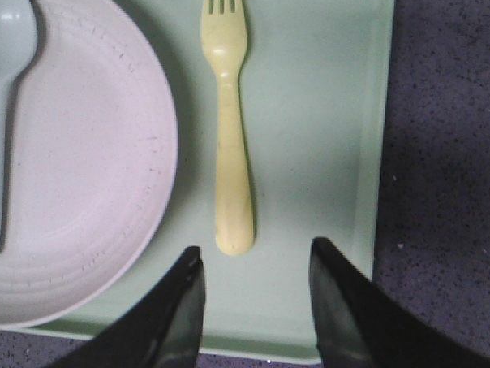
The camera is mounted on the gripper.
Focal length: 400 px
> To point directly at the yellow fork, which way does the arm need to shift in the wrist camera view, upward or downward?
up
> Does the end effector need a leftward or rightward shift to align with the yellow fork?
left
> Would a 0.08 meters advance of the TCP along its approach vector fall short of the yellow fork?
yes
